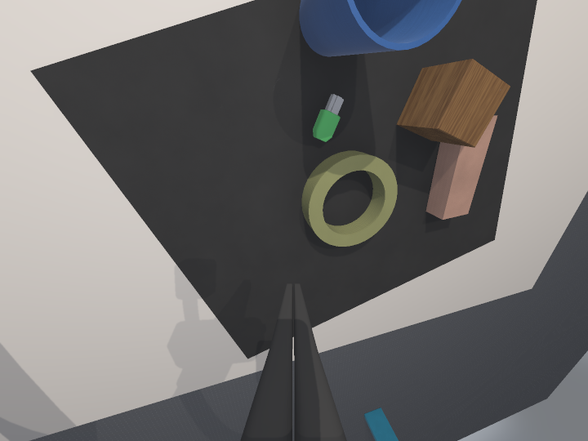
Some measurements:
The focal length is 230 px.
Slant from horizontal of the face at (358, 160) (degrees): 0
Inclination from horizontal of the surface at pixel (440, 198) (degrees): 90
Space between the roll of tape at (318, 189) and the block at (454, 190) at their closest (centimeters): 7.2
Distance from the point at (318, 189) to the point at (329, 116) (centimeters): 6.8
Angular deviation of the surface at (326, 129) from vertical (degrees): 89
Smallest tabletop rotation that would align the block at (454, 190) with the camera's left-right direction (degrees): 86
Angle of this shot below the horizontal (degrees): 59
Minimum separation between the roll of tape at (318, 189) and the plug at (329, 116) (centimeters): 1.9
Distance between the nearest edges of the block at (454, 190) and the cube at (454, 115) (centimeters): 0.4
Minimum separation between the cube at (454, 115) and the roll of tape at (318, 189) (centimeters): 4.2
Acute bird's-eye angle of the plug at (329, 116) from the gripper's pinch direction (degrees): 67
